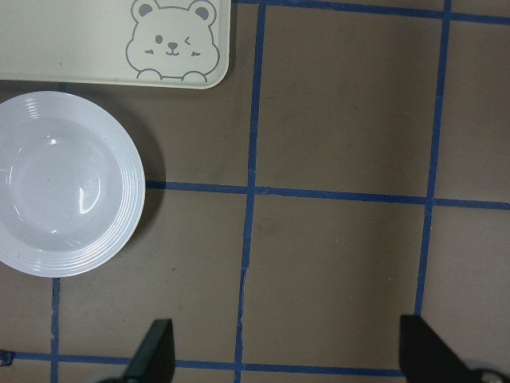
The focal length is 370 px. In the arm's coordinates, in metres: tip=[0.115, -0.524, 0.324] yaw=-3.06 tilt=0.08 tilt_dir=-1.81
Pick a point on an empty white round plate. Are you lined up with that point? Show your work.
Empty white round plate: pixel (64, 195)
Going straight down, the gripper lands at: (260, 230)
Error right in the image ~ -0.252 m
Error up in the image ~ 0.052 m
Image right, in the arm's axes = (cos(yaw), sin(yaw)) = (cos(-3.06), sin(-3.06)) = (-0.997, -0.082)
Image up, in the arm's axes = (-sin(yaw), cos(yaw)) = (0.082, -0.997)
Move = error right * image right + error up * image up = -0.252 * (-0.997, -0.082) + 0.052 * (0.082, -0.997) = (0.256, -0.031) m
Goal = tip + move = (0.115, -0.524) + (0.256, -0.031) = (0.371, -0.555) m
Distance to move = sqrt(0.256**2 + (-0.031)**2) = 0.258 m
Lined up (within 0.02 m)? 0.258 >= 0.02, so no
